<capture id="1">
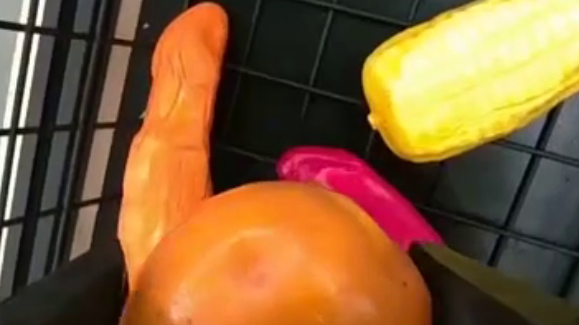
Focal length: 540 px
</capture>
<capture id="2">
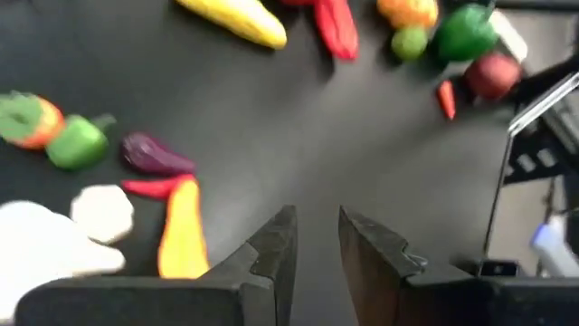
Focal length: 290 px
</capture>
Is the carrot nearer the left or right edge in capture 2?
right
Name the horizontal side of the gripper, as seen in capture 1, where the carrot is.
left
